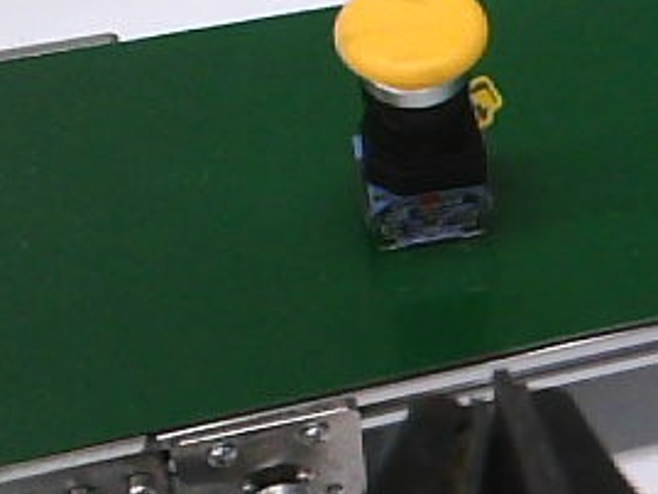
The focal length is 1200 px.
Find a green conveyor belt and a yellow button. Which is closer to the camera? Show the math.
Green conveyor belt: pixel (121, 245), depth ≈ 35.0 cm
Yellow button: pixel (409, 33), depth ≈ 29.5 cm
Depths: 29.5 < 35.0
Closer to the camera: yellow button
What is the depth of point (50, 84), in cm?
39.1
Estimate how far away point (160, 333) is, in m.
0.330
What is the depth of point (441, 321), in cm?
33.3
